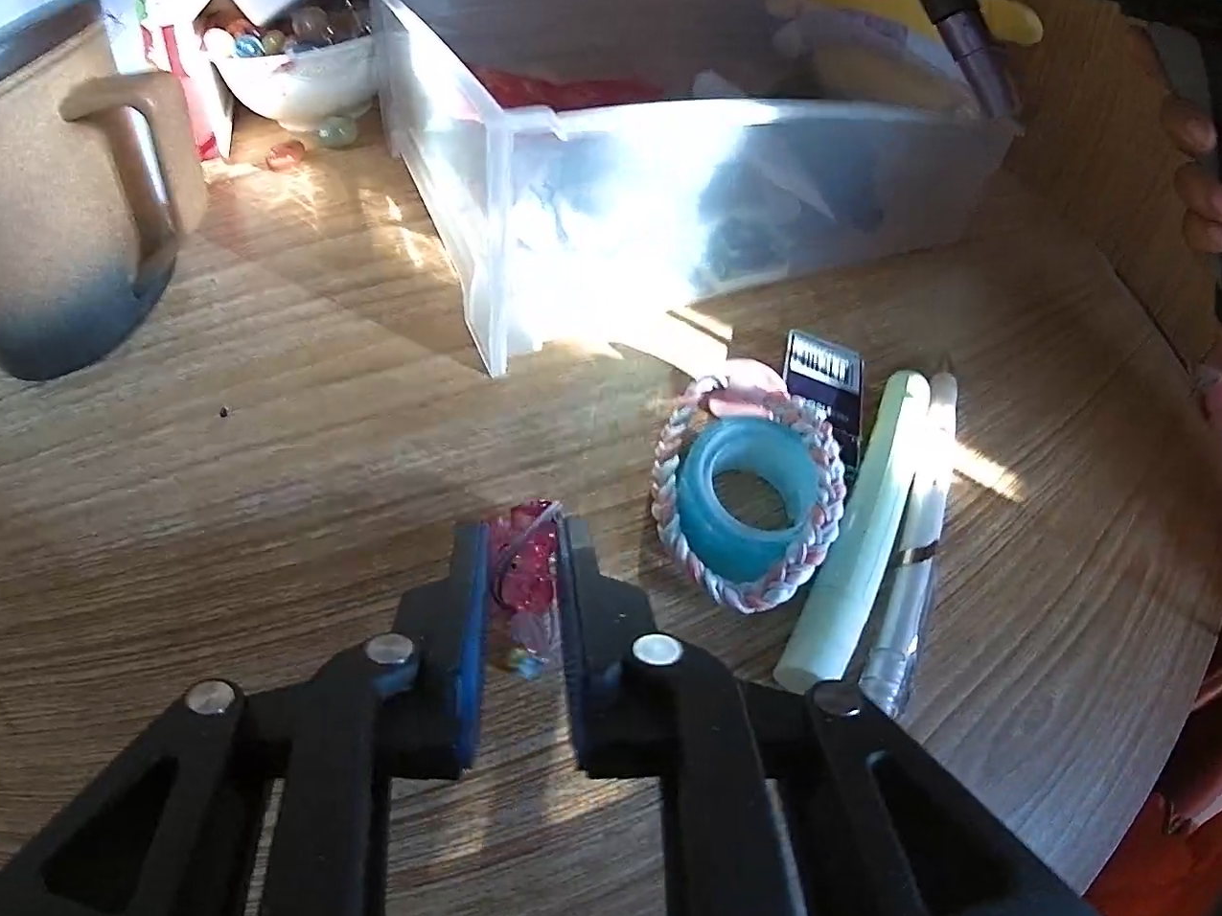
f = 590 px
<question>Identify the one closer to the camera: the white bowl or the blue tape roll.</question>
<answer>the blue tape roll</answer>
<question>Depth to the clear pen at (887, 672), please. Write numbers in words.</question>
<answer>eleven centimetres</answer>
